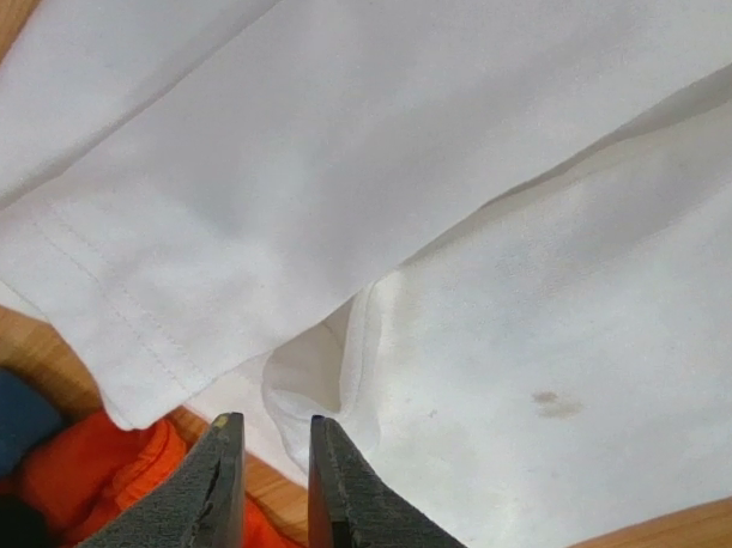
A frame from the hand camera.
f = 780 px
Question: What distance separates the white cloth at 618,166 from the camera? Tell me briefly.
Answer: From the lens, the white cloth at 618,166 is about 0.160 m away.

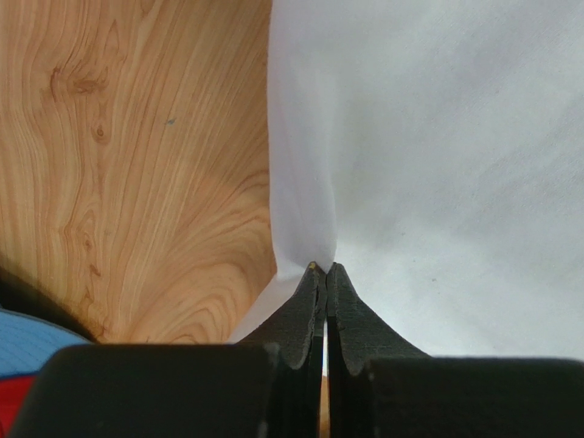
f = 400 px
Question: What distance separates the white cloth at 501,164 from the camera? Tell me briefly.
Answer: From the lens, the white cloth at 501,164 is about 0.127 m away.

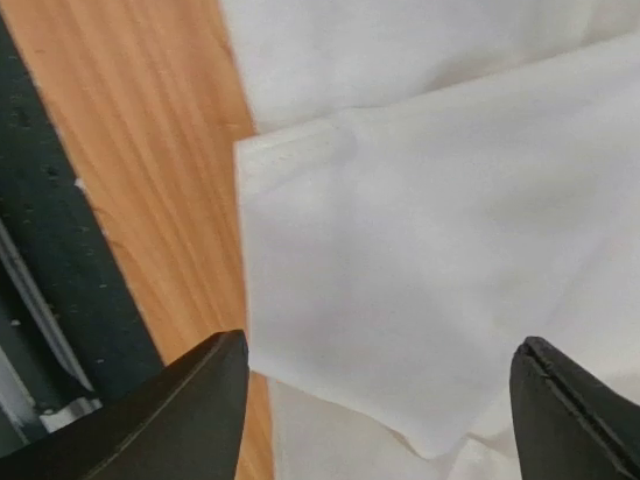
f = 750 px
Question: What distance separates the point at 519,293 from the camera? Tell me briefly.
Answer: From the lens, the point at 519,293 is about 0.235 m away.

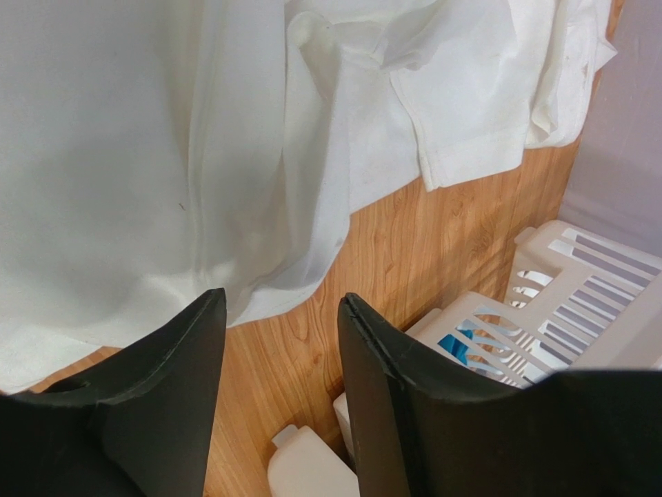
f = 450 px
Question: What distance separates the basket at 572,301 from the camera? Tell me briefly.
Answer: From the lens, the basket at 572,301 is about 0.380 m away.

